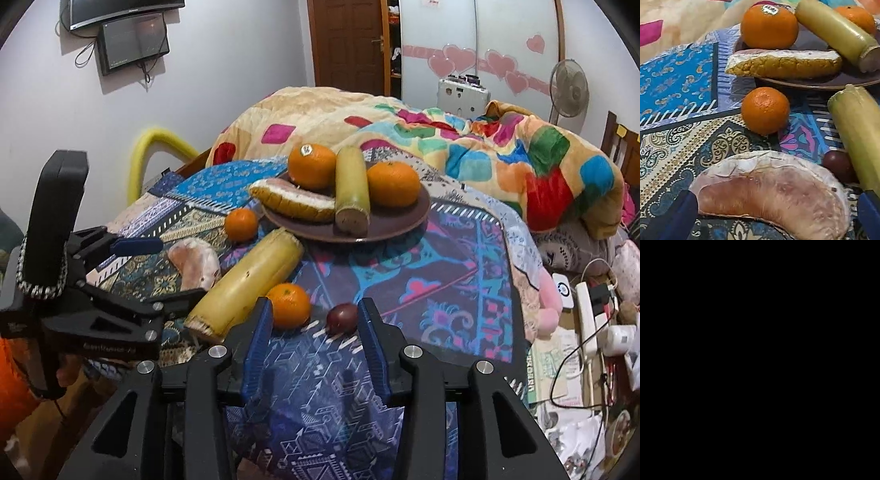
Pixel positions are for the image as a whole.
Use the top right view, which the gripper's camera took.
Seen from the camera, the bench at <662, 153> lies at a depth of 176 mm.
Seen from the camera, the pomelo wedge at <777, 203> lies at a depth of 118 mm.
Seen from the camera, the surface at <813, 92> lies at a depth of 203 mm.
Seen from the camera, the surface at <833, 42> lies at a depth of 203 mm.
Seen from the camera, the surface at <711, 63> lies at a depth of 264 mm.
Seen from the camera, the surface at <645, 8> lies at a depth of 542 mm.
